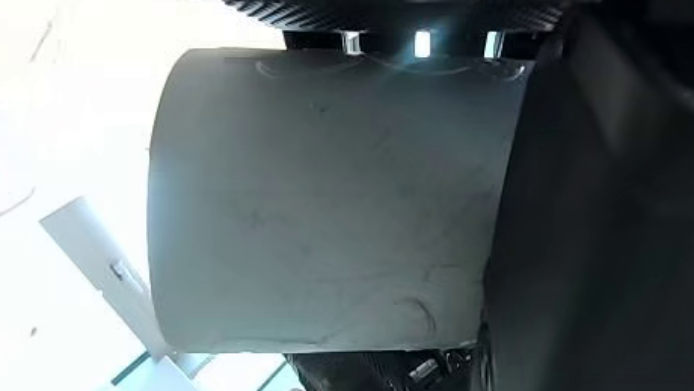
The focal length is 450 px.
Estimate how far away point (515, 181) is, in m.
0.07
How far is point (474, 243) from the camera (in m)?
0.07
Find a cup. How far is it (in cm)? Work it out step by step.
Pixel: (335, 198)
Opposite edges: (148, 195), (494, 219)
Span in pixels = √((494 − 148)² + (219 − 195)²) = 347 px
Real span ≈ 5.7 cm
Depth = focal length × real span ÷ span in pixels = 450 × 5.7 ÷ 347 = 7.4 cm
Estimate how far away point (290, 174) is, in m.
0.07
